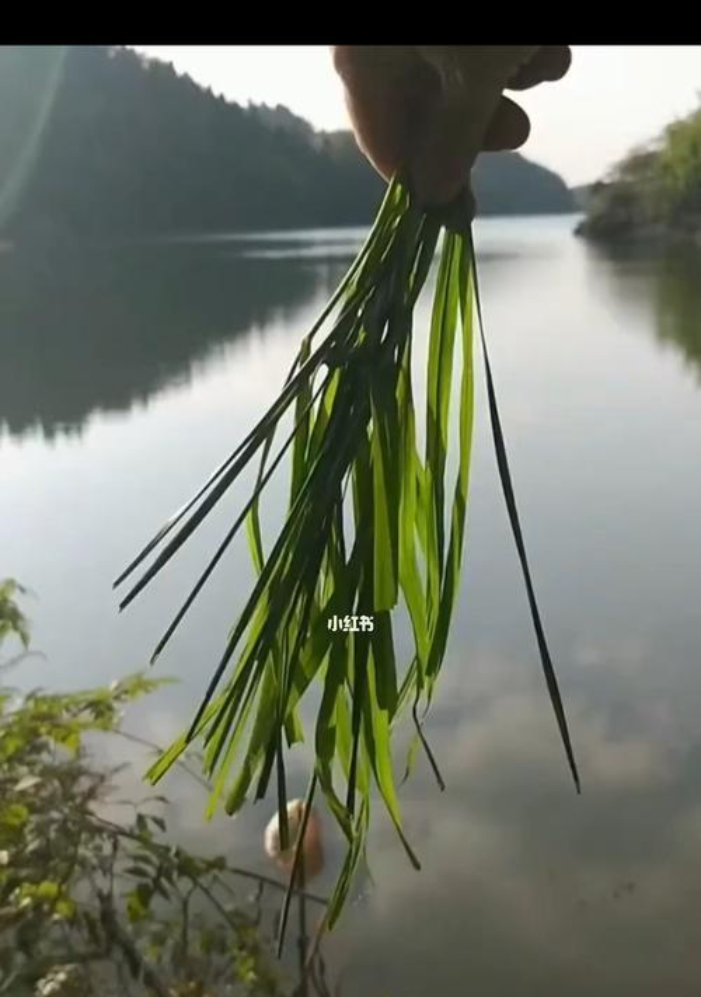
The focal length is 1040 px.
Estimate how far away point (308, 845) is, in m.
0.773
